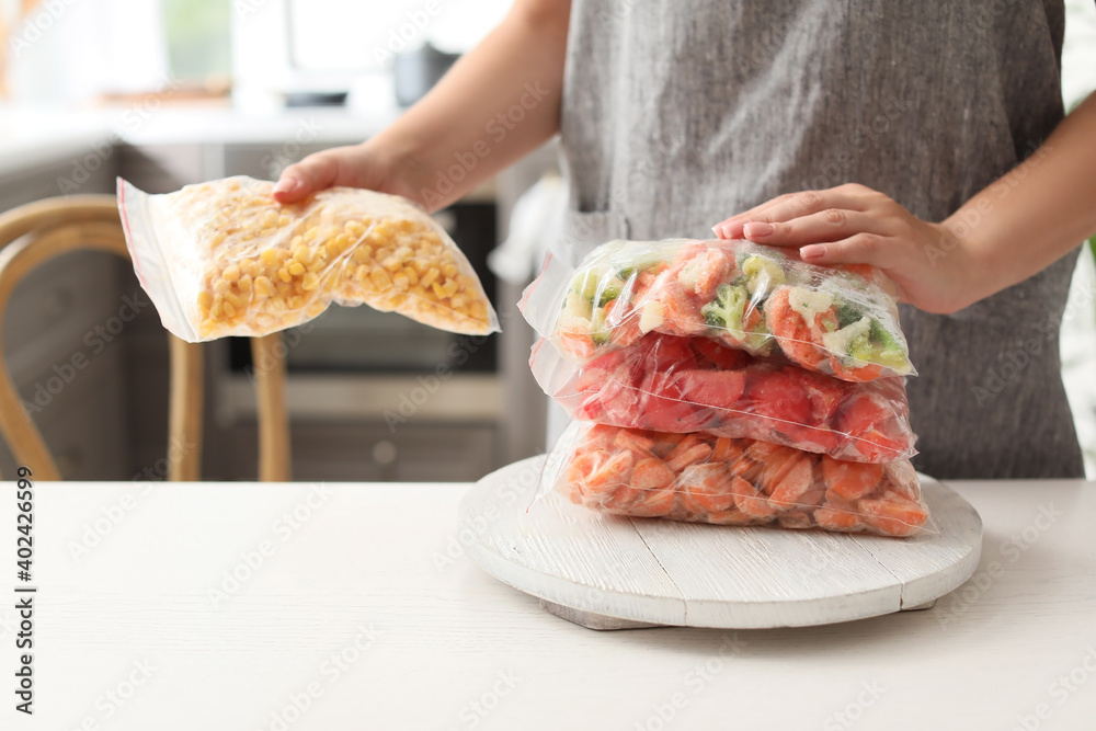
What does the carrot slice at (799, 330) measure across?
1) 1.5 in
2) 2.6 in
1) 1.5 in

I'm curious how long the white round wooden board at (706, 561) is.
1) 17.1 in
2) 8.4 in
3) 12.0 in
3) 12.0 in

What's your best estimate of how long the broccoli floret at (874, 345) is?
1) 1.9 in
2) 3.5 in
1) 1.9 in

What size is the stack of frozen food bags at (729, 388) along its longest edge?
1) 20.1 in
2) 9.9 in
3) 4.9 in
2) 9.9 in

